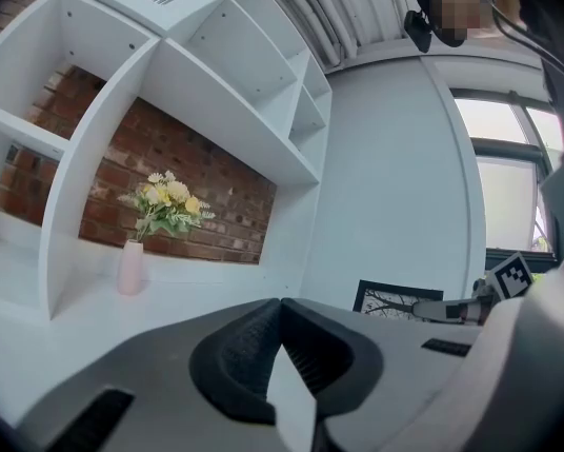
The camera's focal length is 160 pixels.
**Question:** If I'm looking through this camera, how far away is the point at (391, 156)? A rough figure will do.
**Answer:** Approximately 80cm.

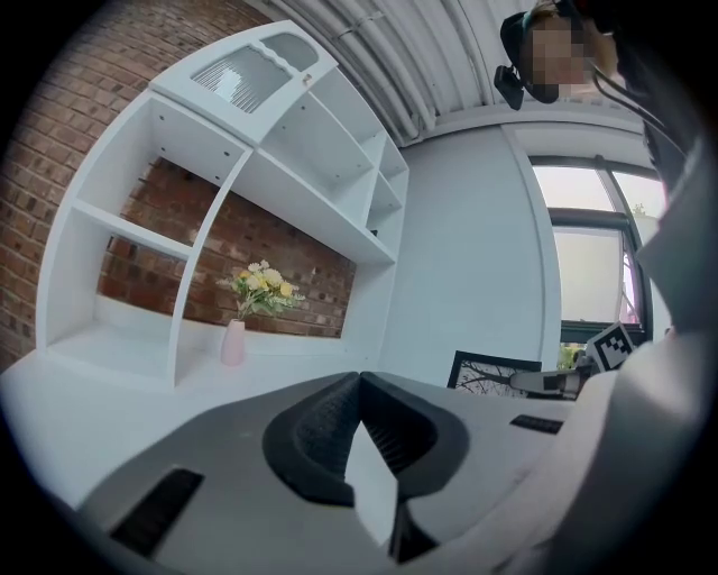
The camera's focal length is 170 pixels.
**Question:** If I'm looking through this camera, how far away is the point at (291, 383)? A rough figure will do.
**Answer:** Approximately 39cm.

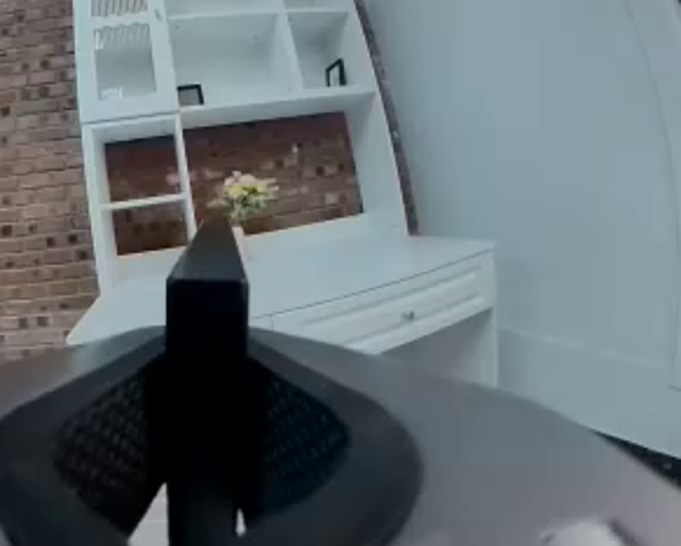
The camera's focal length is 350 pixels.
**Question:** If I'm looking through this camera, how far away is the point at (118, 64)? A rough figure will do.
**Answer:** Approximately 75cm.

